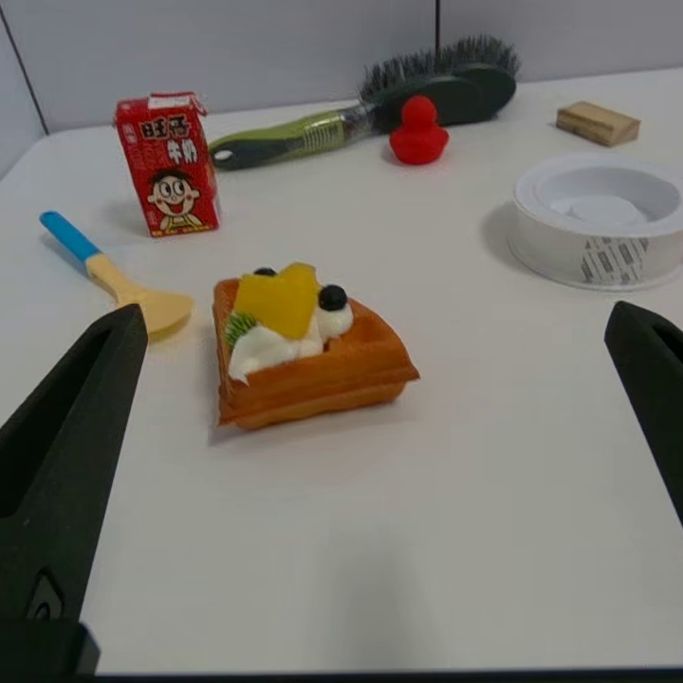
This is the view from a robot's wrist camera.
Relative to the red toy duck @ 419,138, where is the brush @ 462,74 along the camera's left/right, up/down and forward/back axes? (Unit: centimeters) right by 4.2 cm / up by 7.0 cm / forward by 4.3 cm
From this view, does the red toy duck appear narrower than 2 cm? True or false? false
